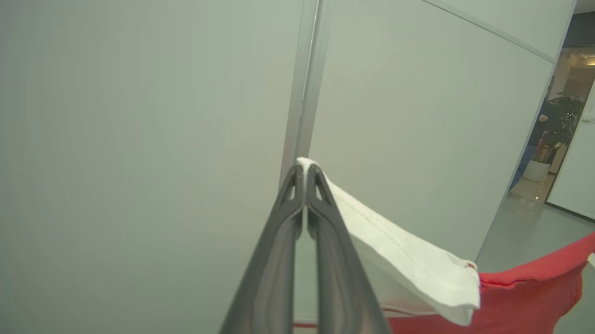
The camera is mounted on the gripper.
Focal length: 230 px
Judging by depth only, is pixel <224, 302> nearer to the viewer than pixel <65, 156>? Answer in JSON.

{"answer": false}

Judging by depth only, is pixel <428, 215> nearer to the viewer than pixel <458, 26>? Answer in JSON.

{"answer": false}

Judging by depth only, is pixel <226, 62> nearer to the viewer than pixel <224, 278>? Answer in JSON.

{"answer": true}

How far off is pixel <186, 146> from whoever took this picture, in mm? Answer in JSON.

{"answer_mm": 512}

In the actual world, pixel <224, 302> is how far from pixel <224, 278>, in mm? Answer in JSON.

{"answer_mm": 82}

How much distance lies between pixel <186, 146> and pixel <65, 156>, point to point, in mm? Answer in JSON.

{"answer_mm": 226}

